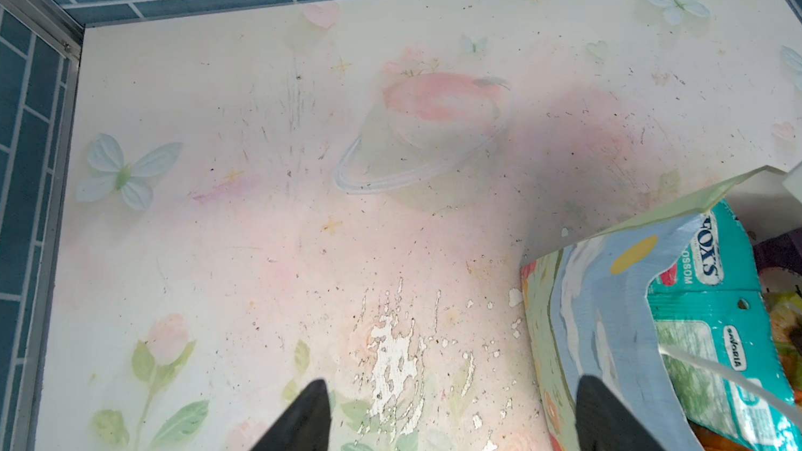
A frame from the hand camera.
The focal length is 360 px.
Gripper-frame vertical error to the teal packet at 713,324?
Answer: 7.4 centimeters down
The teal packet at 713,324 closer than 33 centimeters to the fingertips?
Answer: Yes
